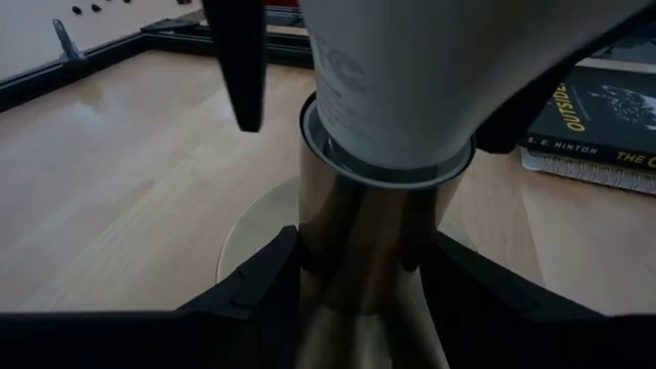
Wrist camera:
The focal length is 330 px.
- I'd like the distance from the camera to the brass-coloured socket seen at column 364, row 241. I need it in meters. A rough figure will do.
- 0.08 m from the camera.
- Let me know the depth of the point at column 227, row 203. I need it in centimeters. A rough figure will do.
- Somewhere near 23 cm.
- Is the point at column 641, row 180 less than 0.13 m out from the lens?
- no
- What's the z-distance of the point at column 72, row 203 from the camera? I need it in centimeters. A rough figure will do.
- The point at column 72, row 203 sits about 23 cm away.
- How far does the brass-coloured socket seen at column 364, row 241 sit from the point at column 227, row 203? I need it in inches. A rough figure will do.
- Approximately 7 in.
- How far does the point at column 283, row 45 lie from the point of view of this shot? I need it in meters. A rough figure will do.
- 0.46 m or so.
